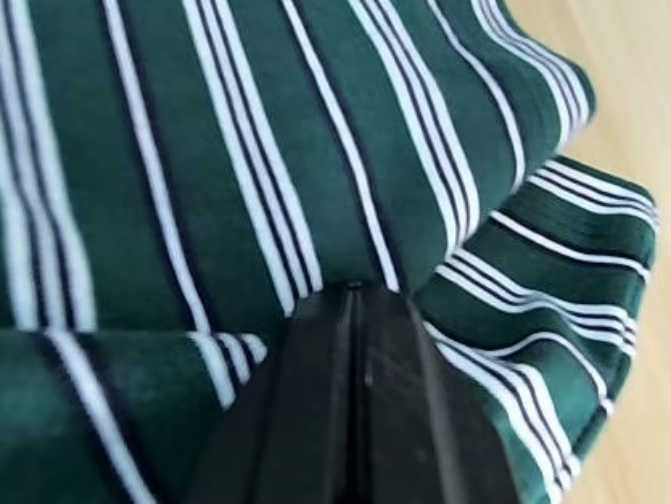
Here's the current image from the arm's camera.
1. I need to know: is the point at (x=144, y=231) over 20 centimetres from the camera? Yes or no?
No.
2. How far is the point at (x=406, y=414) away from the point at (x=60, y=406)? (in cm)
Estimated: 5.2 centimetres.
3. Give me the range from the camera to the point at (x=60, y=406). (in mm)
73 millimetres or so.
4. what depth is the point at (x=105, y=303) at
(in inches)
It's 3.4 inches away.
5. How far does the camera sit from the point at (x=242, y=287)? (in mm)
I'd say 94 millimetres.
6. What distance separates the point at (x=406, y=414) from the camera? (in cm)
Estimated at 6.1 centimetres.
